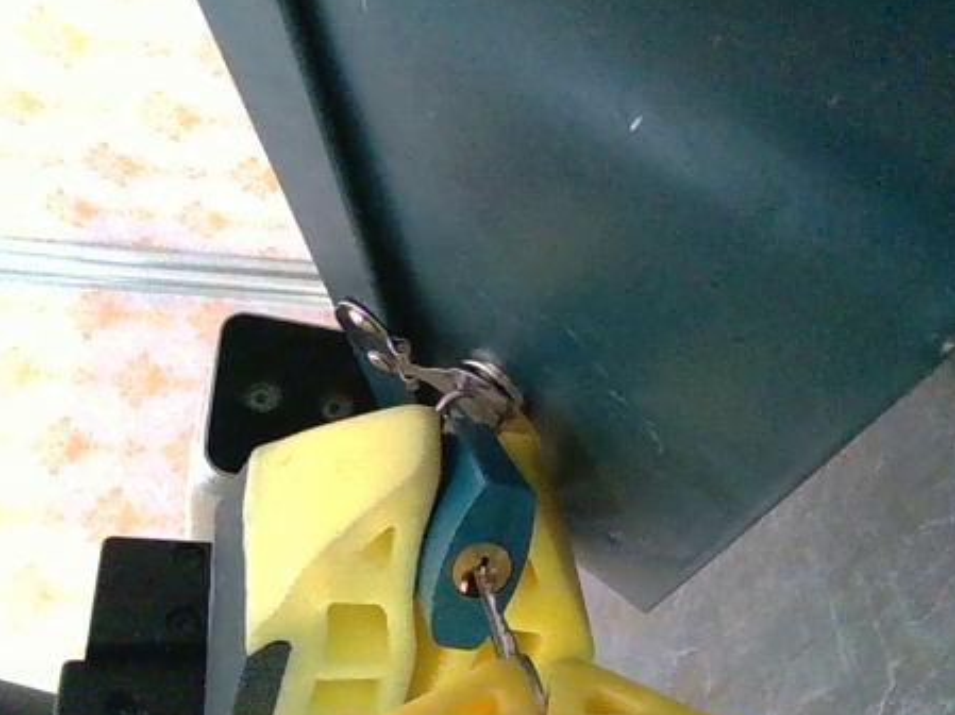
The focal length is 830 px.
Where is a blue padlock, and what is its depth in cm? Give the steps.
Position in the image: (481, 524)
Endpoints: (454, 648), (498, 442)
Size in the image = √((498 − 454)² + (648 − 442)²) = 211 px
Real size ≈ 2.9 cm
Distance from the camera = focal length × real size ÷ size in the image = 830 × 2.9 ÷ 211 = 11.4 cm
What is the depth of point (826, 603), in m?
0.26
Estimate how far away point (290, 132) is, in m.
0.09
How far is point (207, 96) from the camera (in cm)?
65.6
